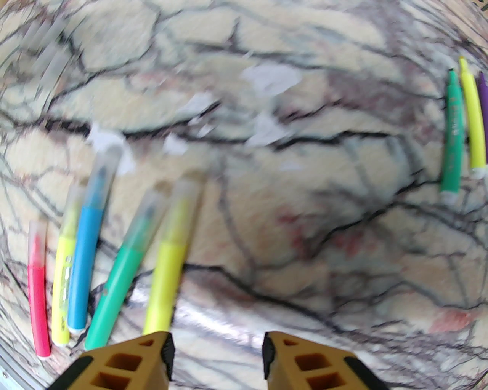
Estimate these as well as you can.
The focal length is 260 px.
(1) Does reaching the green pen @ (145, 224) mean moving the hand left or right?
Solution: The lateral correction needed for the green pen @ (145, 224) is to the left.
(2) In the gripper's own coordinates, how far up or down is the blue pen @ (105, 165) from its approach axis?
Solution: Measured in the wrist cam image, the blue pen @ (105, 165)'s vertical distance from the end effector's aim line is 3.2 centimeters up.
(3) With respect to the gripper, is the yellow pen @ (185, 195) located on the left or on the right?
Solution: To line up with the yellow pen @ (185, 195), the gripper must shift left.
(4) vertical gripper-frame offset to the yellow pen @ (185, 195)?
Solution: In the gripper frame, the vertical correction needed to align with the yellow pen @ (185, 195) is 1.7 centimeters up.
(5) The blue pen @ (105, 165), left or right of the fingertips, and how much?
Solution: Taken left-right from the claw, the blue pen @ (105, 165) is located 7.6 centimeters left.
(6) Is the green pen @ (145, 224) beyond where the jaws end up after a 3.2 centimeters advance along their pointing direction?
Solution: yes
